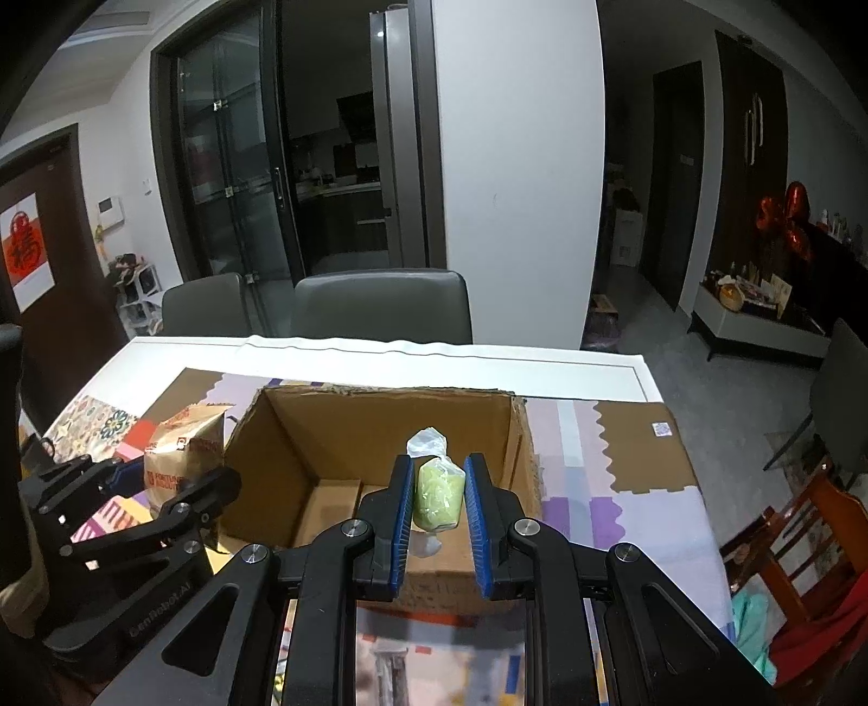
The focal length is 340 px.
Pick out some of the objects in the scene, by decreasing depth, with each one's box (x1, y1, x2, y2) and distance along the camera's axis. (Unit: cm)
1. dark gray chair: [162, 273, 253, 337]; 76.9 cm
2. dark gray chair: [290, 269, 473, 344]; 62.6 cm
3. brown cardboard box: [222, 386, 540, 614]; 34.3 cm

